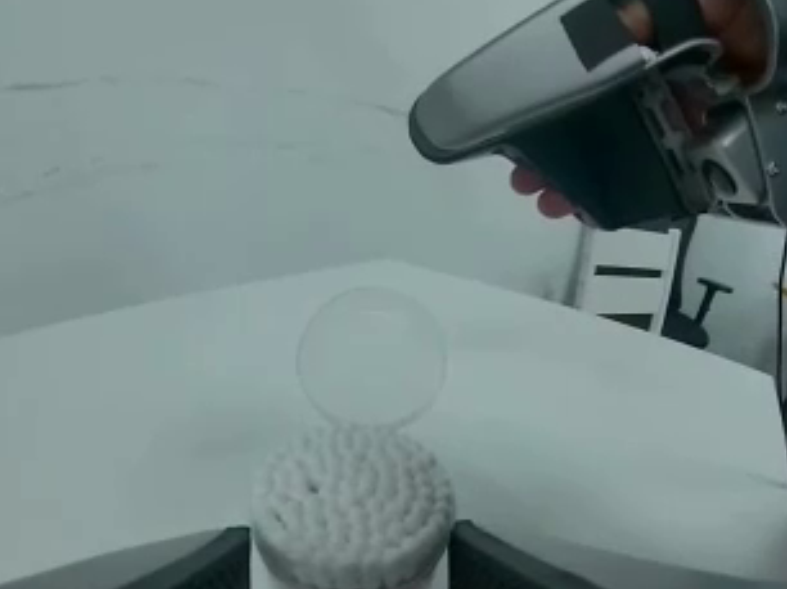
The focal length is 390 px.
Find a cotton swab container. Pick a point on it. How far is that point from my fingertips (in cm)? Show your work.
Where the fingertips would meet: pixel (377, 515), depth ~ 11.0 cm
Cotton swab container: pixel (353, 505), depth ~ 8.5 cm
Ahead = object depth - fingertip depth = 8.5 - 11.0 = -2.5 cm
Right of the fingertips ~ -0.7 cm
Down from the fingertips ~ -1.5 cm
Total distance = sqrt(ahead**2 + right**2 + down**2) = sqrt((-2.5)**2 + (-0.7)**2 + (-1.5)**2) = 3.0 cm
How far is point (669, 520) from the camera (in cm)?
18.6
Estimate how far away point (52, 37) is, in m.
0.395
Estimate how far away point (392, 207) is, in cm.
92.0
